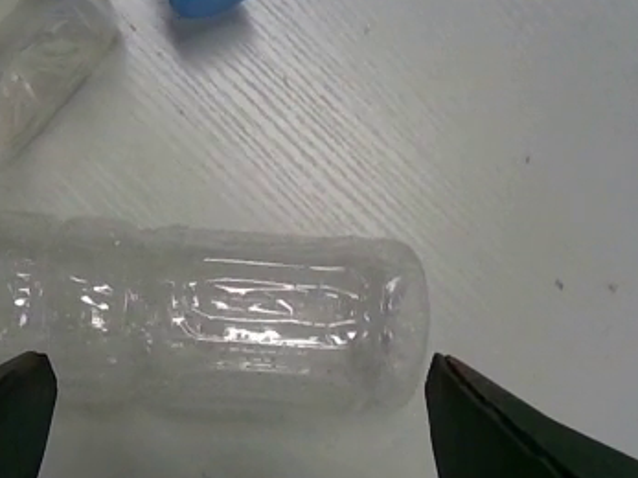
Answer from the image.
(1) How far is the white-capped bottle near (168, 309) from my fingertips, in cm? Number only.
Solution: 13.5
